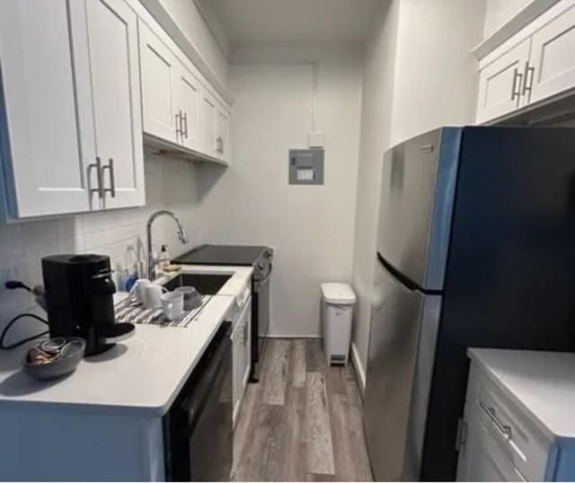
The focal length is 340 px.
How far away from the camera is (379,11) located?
2.37 m

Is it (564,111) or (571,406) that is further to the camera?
(564,111)

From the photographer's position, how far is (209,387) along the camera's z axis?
1191mm

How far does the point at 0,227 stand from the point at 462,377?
1.66 metres

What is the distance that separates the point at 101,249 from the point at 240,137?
1.87 metres

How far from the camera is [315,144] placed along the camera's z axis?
3.10 meters

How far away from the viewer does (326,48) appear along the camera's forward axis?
2.99 meters

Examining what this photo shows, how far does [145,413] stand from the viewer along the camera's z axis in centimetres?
85

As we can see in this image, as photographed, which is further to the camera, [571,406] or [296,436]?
[296,436]

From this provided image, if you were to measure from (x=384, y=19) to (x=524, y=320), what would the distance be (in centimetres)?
205

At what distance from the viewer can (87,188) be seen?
1056mm

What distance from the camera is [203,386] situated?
1138 mm

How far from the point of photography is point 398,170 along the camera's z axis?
1.56m

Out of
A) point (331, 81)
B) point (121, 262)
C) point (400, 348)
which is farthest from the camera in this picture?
point (331, 81)

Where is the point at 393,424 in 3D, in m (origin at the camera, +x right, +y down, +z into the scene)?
(0.45, 0.78, 1.46)

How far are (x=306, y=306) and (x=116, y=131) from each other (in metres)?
2.52

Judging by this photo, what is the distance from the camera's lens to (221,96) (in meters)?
2.72

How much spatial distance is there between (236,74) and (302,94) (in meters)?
0.62

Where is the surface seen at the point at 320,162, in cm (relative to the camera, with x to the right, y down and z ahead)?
(30, -72, 314)

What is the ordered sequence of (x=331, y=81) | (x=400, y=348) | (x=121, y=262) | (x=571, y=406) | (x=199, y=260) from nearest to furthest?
(x=571, y=406), (x=400, y=348), (x=121, y=262), (x=199, y=260), (x=331, y=81)

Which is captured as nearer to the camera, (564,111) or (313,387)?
(564,111)

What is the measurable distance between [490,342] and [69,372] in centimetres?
138

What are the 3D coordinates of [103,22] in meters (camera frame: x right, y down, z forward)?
(-0.60, -0.71, 1.11)
